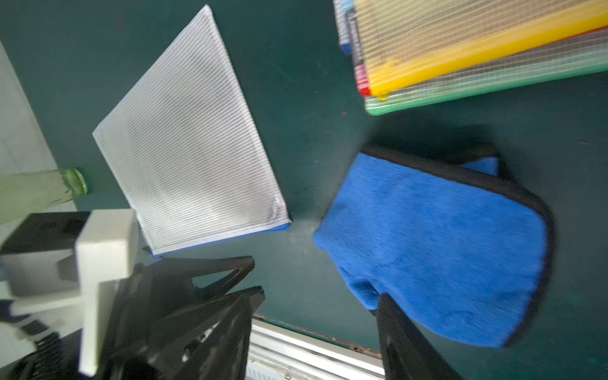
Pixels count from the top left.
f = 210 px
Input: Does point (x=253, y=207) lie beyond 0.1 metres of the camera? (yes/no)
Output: Yes.
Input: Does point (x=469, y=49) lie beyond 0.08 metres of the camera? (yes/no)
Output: Yes.
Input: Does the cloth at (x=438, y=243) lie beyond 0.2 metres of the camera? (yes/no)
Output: No.
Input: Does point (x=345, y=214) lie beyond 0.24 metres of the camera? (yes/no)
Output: No.
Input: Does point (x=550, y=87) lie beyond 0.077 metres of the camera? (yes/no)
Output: Yes.
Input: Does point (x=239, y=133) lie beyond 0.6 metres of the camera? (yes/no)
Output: No.
